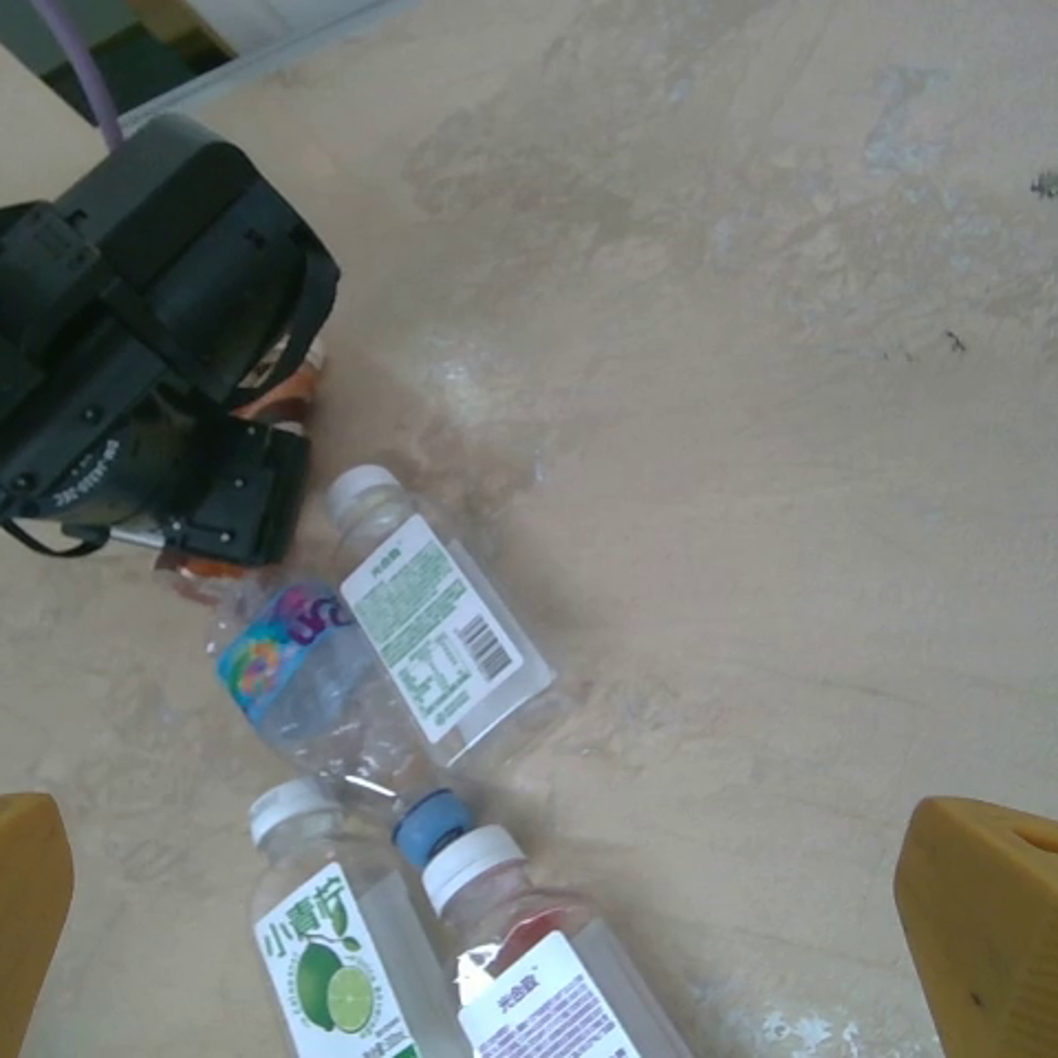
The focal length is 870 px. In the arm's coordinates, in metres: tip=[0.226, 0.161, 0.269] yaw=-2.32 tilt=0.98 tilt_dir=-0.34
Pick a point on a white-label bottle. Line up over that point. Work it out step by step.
White-label bottle: pixel (340, 935)
Where the gripper would land: (866, 875)
Offset right in the picture: about -0.194 m
Offset up in the picture: about -0.022 m
Picture right, in the arm's axes = (cos(yaw), sin(yaw)) = (cos(-2.32), sin(-2.32)) = (-0.681, -0.732)
Picture up, in the arm's axes = (-sin(yaw), cos(yaw)) = (0.732, -0.681)
Move = offset right * picture right + offset up * picture up = -0.194 * (-0.681, -0.732) + (-0.022) * (0.732, -0.681) = (0.116, 0.157) m
New position = tip + move = (0.226, 0.161) + (0.116, 0.157) = (0.342, 0.318) m
Distance to move = sqrt(0.116^2 + 0.157^2) = 0.195 m
Lined up already (within 0.02 m)? 0.195 >= 0.02, so no
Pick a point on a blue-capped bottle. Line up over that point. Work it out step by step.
Blue-capped bottle: pixel (296, 666)
Where the gripper would land: (866, 875)
Offset right in the picture: about -0.220 m
Offset up in the picture: about 0.089 m
Picture right, in the arm's axes = (cos(yaw), sin(yaw)) = (cos(-2.32), sin(-2.32)) = (-0.681, -0.732)
Picture up, in the arm's axes = (-sin(yaw), cos(yaw)) = (0.732, -0.681)
Move = offset right * picture right + offset up * picture up = -0.220 * (-0.681, -0.732) + 0.089 * (0.732, -0.681) = (0.215, 0.100) m
New position = tip + move = (0.226, 0.161) + (0.215, 0.100) = (0.441, 0.261) m
Distance to move = sqrt(0.215^2 + 0.100^2) = 0.237 m
Lined up already (within 0.02 m)? 0.237 >= 0.02, so no
